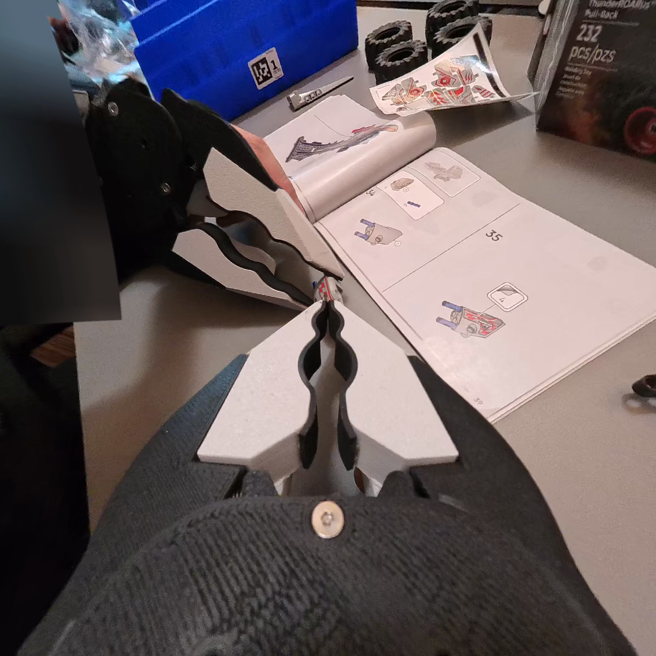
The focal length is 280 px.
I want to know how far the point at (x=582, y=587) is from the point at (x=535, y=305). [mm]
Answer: 147
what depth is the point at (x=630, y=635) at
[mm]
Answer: 96
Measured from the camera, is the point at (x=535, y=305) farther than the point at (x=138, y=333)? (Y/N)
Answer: N
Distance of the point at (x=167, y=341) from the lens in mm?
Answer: 226
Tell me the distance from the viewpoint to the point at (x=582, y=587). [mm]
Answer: 45
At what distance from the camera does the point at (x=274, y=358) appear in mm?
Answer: 93
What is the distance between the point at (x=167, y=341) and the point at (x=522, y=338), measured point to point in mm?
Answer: 250
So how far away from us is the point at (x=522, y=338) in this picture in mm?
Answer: 151
